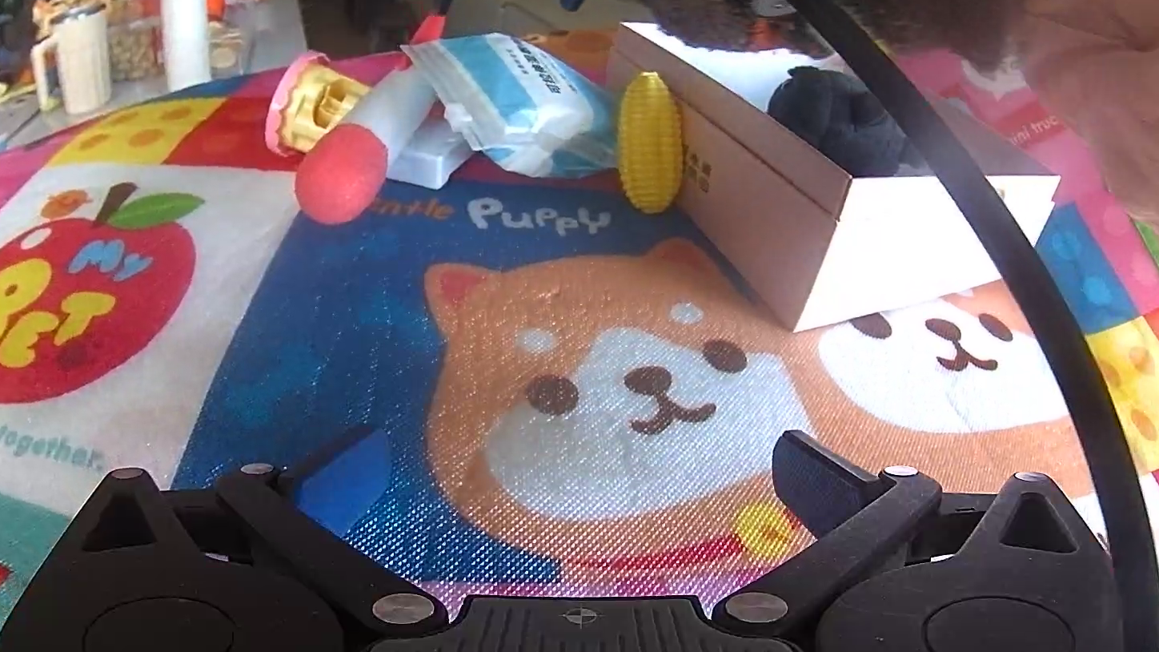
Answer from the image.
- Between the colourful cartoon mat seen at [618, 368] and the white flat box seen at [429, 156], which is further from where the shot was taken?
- the white flat box
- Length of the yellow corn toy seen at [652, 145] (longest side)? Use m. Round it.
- ~0.07 metres
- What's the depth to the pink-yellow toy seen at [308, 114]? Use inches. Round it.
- ~10 inches
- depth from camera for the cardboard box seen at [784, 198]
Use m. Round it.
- ~0.22 metres
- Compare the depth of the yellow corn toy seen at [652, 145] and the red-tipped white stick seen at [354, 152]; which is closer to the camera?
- the red-tipped white stick
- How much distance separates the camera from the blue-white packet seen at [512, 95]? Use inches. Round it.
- ~9 inches
